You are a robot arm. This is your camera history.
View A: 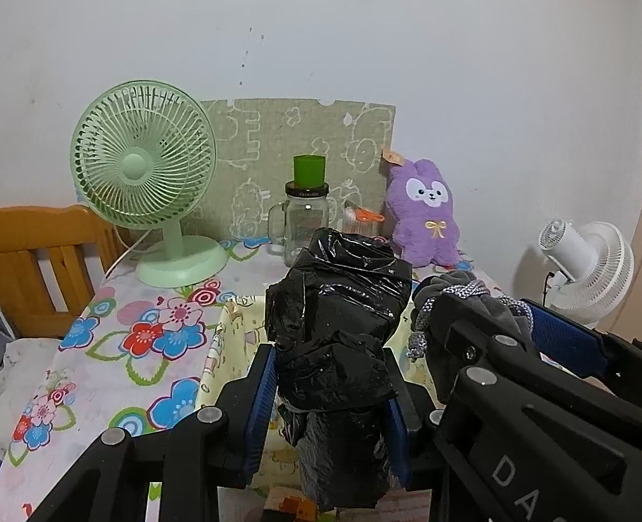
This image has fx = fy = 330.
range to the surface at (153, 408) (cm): 28.5
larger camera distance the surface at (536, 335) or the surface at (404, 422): surface at (536, 335)
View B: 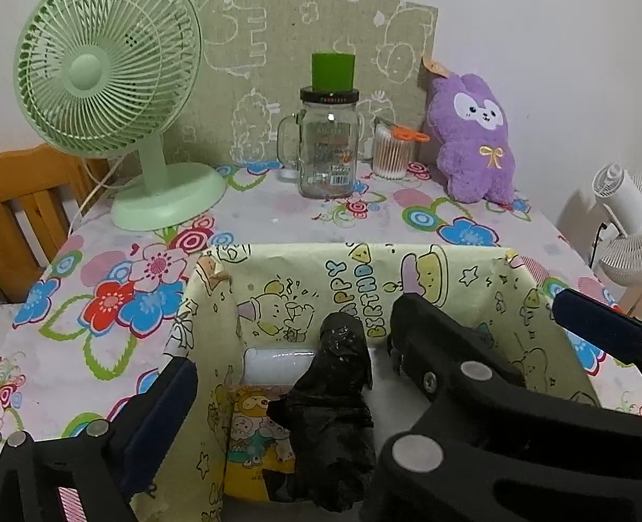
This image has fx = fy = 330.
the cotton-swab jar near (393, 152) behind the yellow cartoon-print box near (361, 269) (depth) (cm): 26.9
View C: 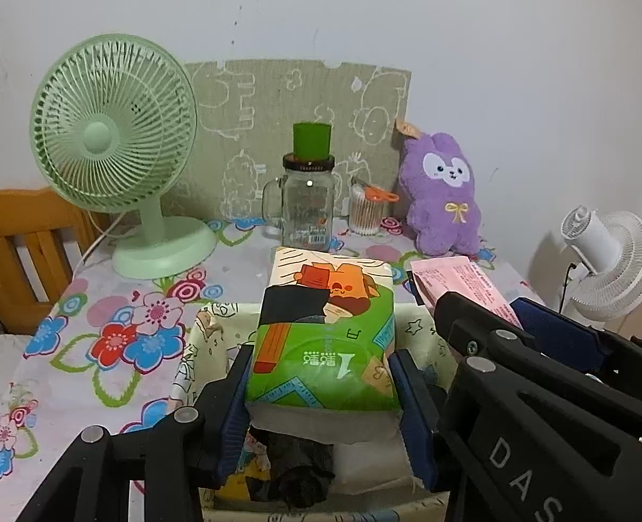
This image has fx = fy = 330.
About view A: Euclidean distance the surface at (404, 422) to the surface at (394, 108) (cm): 64.2
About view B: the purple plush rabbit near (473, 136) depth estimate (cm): 40.7
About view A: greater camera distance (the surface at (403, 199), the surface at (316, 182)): surface at (403, 199)
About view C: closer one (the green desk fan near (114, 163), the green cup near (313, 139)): green desk fan
